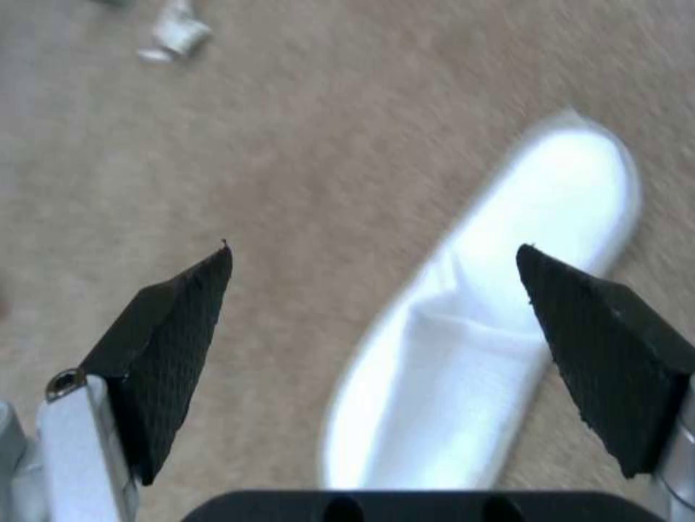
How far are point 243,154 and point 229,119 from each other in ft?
0.149

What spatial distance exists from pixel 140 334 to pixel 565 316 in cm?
11.1

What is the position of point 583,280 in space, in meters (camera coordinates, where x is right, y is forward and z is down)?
(0.064, 0.093, 0.004)

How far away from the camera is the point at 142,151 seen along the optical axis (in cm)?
43.0

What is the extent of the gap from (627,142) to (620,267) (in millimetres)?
72

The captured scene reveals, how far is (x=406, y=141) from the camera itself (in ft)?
1.020

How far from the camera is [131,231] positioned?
40.3 centimetres

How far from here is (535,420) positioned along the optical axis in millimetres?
231

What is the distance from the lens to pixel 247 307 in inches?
12.84

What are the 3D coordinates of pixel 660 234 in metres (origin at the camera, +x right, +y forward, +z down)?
(0.209, 0.231, -0.013)

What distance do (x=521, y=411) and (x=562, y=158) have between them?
5.28 inches

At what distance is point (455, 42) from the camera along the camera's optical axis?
31.7 cm

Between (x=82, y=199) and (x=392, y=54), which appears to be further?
(x=82, y=199)

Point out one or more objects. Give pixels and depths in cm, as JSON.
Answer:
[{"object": "slipper", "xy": [478, 326], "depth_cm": 23.8}]

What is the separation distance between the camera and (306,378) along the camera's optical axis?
0.291m

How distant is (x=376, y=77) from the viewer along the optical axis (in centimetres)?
33.7

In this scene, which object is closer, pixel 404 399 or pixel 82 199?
pixel 404 399

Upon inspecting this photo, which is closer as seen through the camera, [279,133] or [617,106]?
[617,106]
